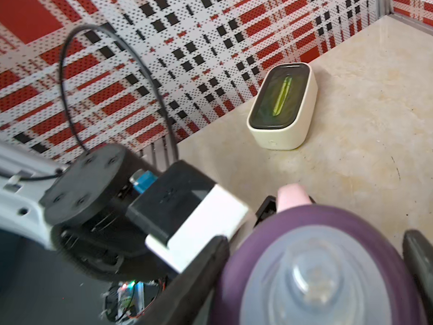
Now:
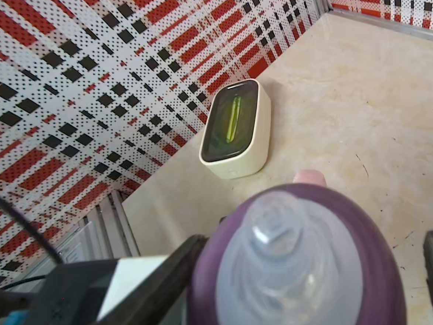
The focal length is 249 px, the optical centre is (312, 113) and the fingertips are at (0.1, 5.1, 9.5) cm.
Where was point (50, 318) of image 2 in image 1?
[163, 196]
